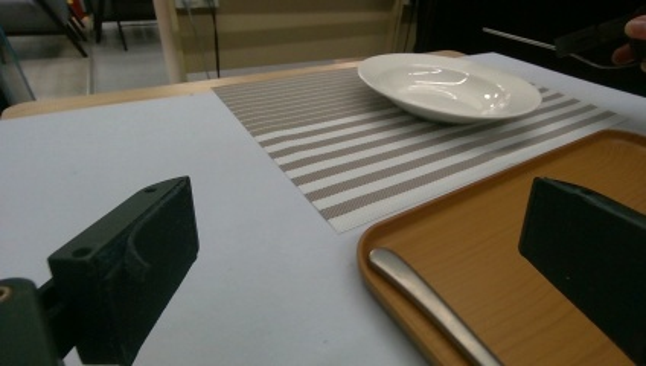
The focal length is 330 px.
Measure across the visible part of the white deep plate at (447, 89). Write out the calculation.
Physical size: about 19.5 cm
Edges: (363, 79), (540, 100)
Apparent size = sqrt((540 - 363)^2 + (100 - 79)^2) = 178 px
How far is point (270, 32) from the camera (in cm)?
153.3
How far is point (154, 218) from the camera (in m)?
0.072
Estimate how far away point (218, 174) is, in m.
0.273
